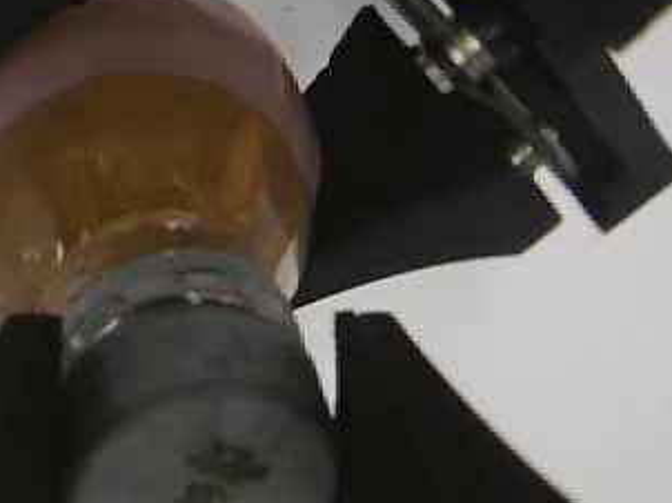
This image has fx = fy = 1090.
[request] The spot at (414, 139) or the spot at (134, 92), farther from camera?
[reply] The spot at (414, 139)
[request] Estimate the camera's range to the spot at (297, 277).
[reply] About 0.155 meters
[request] Using depth, how far is the spot at (561, 406) from the spot at (517, 461)?
[reply] About 0.372 meters
[request] Between the spot at (517, 461) and the spot at (621, 452), how much farther out is the latter?
[reply] About 0.389 meters
[request] Range to the spot at (463, 308)?
[reply] About 0.410 meters
